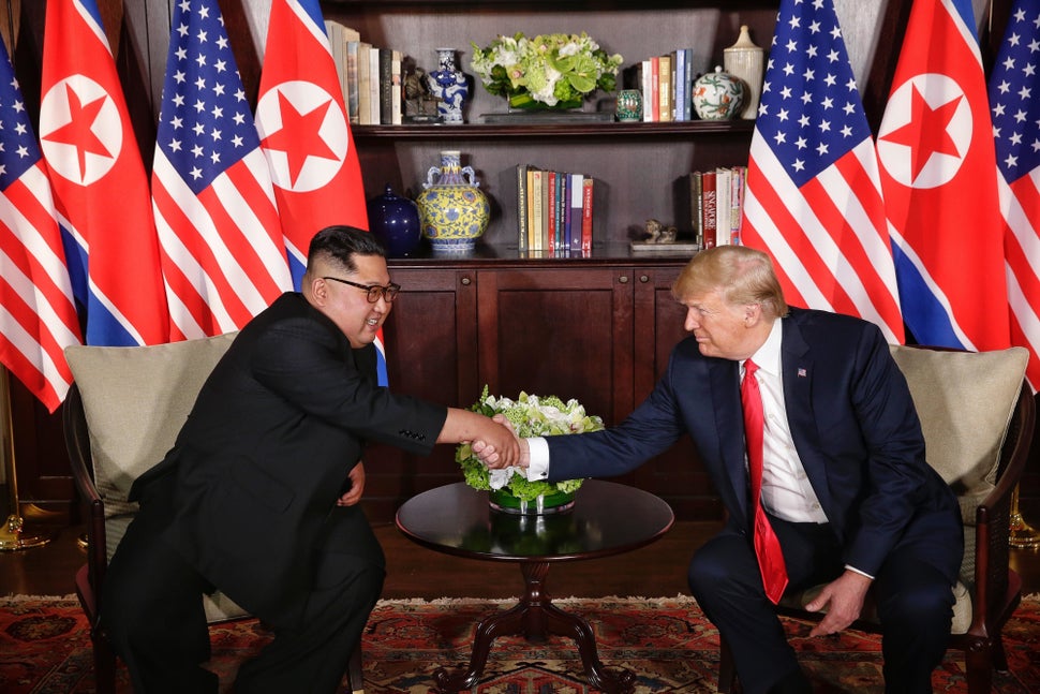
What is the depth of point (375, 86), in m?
4.27
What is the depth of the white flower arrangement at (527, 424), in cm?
285.5
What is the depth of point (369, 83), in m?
4.26
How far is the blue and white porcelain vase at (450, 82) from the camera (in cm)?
437.9
